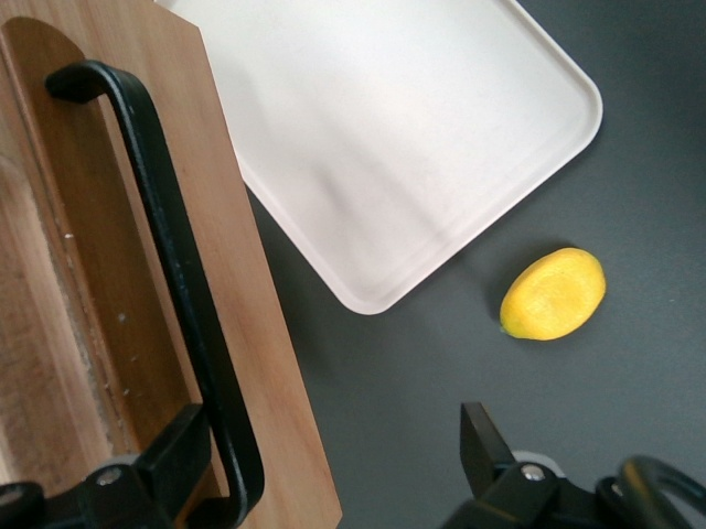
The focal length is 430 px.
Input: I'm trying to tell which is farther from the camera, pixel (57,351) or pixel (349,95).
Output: Seen from the camera, of pixel (57,351) and pixel (349,95) the further one is pixel (349,95).
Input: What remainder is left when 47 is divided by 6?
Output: Dividing 47 by 6 leaves a remainder of 5.
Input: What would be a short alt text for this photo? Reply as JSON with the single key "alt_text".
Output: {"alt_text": "A lemon on a dark grey surface beside a white tray and a wooden piece with a black handle"}
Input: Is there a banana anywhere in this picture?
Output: No, there isn't
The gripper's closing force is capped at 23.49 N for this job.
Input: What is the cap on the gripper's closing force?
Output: 23.49 N
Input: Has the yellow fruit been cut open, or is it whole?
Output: Whole
